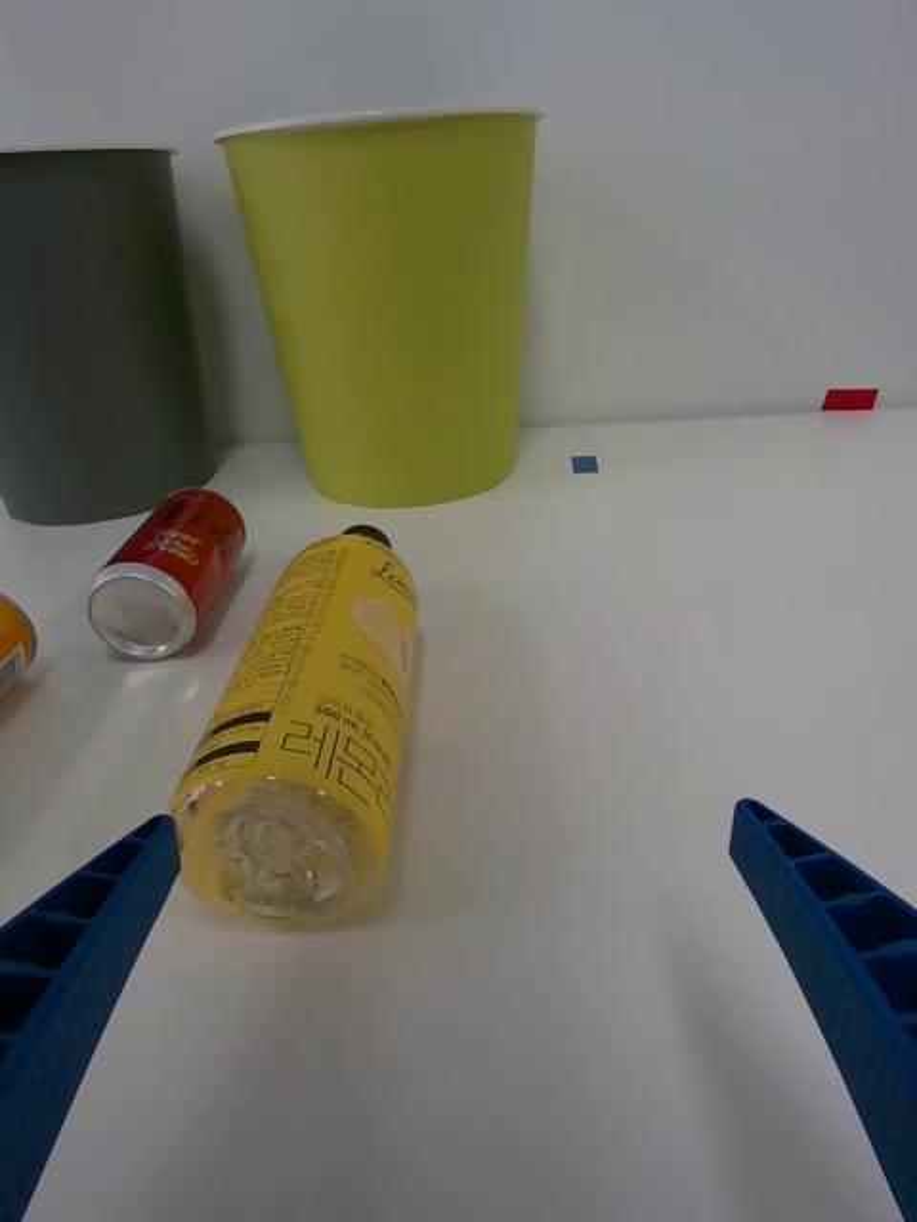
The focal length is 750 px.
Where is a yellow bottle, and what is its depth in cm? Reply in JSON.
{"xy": [318, 728], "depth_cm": 21.5}
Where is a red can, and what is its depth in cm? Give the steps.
Position in the image: (169, 569)
Endpoints: (129, 540), (211, 611)
Span in pixels = sqrt((211 - 129)**2 + (611 - 540)**2) = 108 px
Actual span ~ 5.4 cm
Distance = focal length * actual span / span in pixels = 750 * 5.4 / 108 = 37.5 cm
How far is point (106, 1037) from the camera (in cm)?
20.3
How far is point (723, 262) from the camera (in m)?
0.595
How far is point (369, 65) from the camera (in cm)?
52.4
